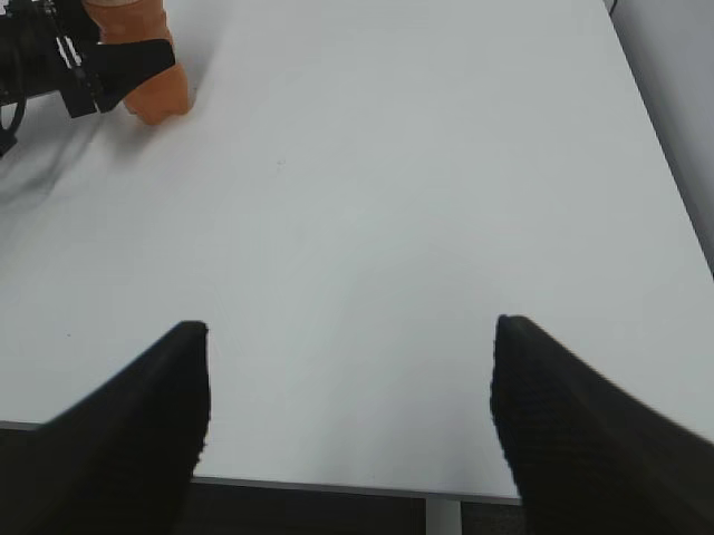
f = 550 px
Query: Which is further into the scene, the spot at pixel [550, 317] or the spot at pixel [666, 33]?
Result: the spot at pixel [666, 33]
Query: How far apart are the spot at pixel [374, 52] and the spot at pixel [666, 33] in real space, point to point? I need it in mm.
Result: 293mm
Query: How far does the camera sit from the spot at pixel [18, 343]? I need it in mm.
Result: 376mm
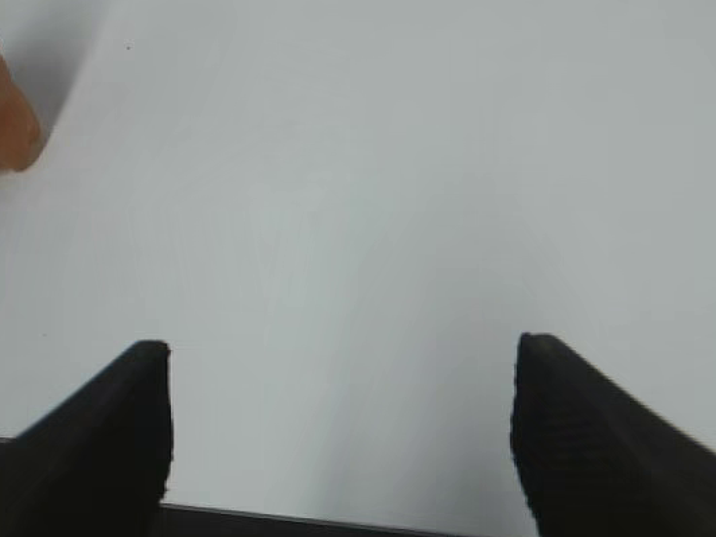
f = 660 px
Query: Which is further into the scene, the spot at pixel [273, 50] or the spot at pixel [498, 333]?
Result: the spot at pixel [273, 50]
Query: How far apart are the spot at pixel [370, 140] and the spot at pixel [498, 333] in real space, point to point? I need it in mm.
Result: 165mm
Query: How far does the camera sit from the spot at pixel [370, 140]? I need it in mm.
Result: 469mm
